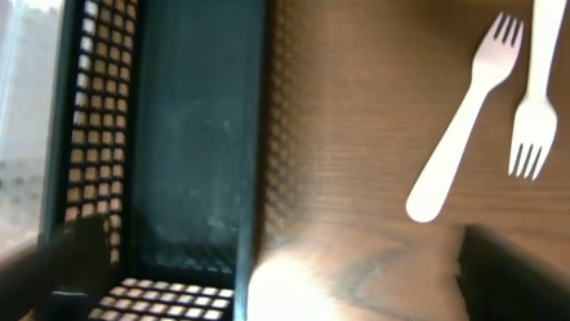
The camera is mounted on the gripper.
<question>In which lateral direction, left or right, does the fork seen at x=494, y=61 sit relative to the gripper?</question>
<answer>The fork seen at x=494, y=61? right.</answer>
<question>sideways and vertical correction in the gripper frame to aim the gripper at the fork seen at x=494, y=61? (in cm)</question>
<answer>Move 14.8 cm right and 2.6 cm down.</answer>
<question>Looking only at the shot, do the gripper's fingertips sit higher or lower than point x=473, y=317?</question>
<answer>The gripper's fingertips are higher in the shot.</answer>
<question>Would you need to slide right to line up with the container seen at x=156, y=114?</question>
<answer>No.</answer>
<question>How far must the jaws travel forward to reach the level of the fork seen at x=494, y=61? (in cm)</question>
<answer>Approximately 20.5 cm.</answer>
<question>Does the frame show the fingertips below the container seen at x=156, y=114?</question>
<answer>Yes.</answer>
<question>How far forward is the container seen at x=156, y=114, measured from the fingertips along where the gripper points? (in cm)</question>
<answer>22.5 cm forward.</answer>
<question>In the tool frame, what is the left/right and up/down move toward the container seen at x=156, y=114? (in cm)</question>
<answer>Go 9.9 cm left and 7.8 cm down.</answer>
